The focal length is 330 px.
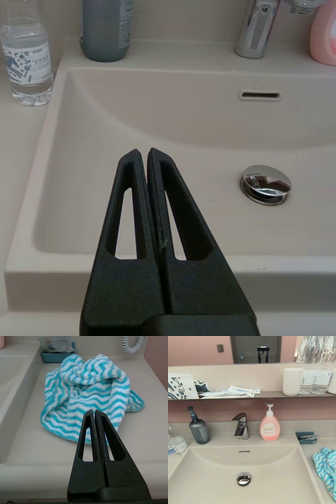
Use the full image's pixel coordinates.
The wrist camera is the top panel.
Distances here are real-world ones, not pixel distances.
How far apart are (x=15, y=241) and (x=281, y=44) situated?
53.5cm

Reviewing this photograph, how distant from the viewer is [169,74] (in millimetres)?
477

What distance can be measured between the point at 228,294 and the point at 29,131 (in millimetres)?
389

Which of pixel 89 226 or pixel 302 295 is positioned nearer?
pixel 302 295

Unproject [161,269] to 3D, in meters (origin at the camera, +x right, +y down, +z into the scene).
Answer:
(-0.002, 0.026, 0.084)

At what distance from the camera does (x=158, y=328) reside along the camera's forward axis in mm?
65

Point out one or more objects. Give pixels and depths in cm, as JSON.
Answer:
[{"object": "sink basin", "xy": [226, 221], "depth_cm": 43.0}]

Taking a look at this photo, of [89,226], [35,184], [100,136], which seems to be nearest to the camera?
[35,184]

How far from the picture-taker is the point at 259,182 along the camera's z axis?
48.1 centimetres

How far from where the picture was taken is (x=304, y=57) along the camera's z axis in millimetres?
562

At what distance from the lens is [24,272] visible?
202mm

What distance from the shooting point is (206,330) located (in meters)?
0.07

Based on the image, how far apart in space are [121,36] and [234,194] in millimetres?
270

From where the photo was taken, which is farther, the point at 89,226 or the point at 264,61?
the point at 264,61

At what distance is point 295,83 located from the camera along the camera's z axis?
51.7 centimetres

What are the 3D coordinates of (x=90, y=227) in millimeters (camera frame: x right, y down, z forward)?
(-82, 63, 337)

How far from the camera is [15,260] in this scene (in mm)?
204

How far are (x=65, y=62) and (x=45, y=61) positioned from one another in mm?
38
